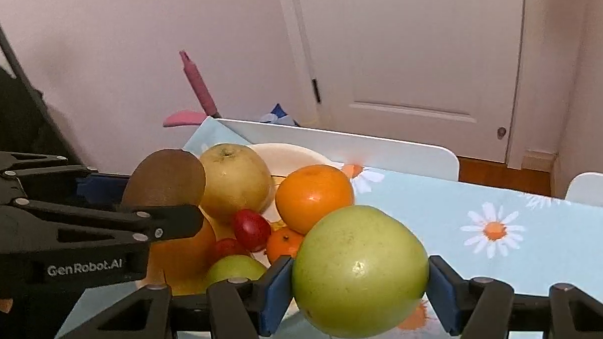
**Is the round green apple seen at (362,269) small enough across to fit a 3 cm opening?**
Nope

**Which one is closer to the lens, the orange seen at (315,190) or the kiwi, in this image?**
The kiwi

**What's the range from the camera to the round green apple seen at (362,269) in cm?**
11.6 cm

